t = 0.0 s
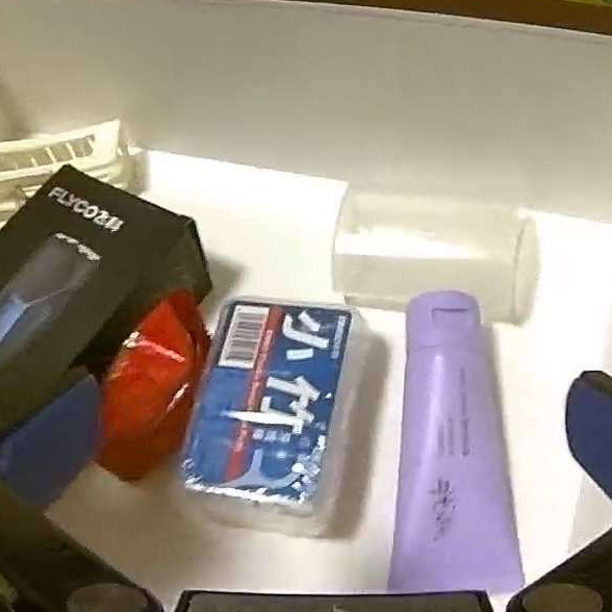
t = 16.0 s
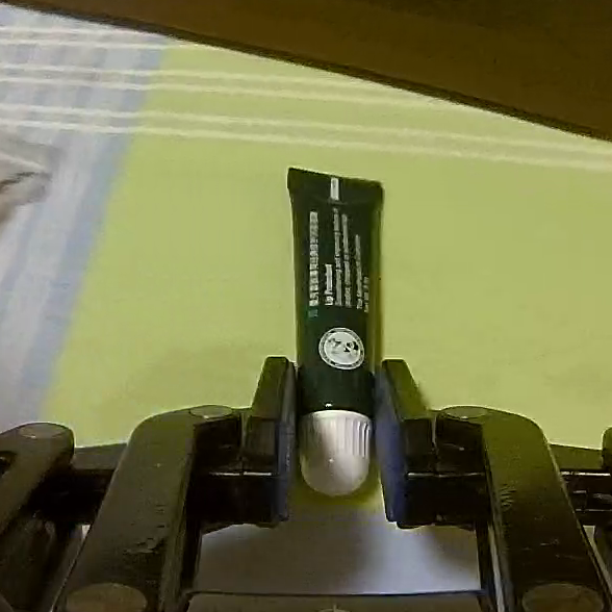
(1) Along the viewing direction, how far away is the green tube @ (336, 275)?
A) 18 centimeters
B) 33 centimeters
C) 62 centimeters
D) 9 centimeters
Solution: A
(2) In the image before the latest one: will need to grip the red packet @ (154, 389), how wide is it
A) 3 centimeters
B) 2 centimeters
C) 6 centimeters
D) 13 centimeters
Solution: A
